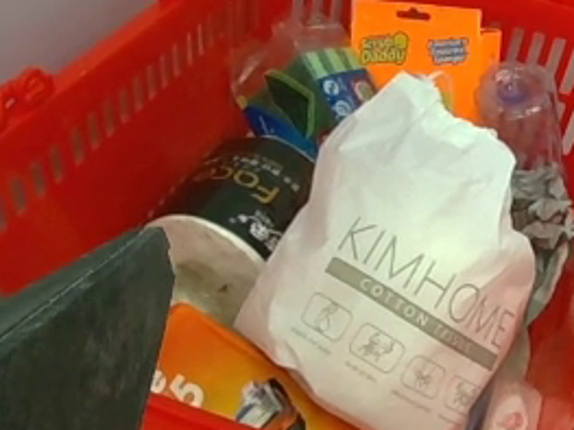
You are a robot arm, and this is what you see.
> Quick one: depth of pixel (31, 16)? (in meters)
The depth is 0.515 meters.
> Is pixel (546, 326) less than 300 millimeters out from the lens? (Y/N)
N
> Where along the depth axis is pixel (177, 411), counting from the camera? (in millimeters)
That's 294 millimeters.
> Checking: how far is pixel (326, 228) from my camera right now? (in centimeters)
Pixel (326, 228) sits about 41.2 centimeters away.
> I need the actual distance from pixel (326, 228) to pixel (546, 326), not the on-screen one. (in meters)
Approximately 0.209 meters.
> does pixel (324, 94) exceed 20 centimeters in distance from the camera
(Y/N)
Y
